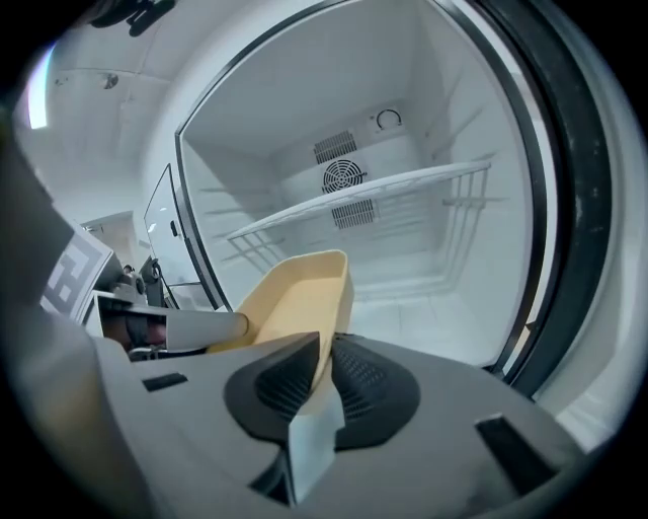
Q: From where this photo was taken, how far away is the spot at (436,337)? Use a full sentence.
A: The camera sees the spot at (436,337) at a depth of 0.18m.
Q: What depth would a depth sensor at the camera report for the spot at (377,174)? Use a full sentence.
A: Seen from the camera, the spot at (377,174) lies at a depth of 0.26m.
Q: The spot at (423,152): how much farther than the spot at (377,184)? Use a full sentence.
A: In this image, the spot at (423,152) is behind the spot at (377,184) by roughly 0.09m.
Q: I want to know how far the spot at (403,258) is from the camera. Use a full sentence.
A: Looking through the camera, the spot at (403,258) is about 0.30m away.
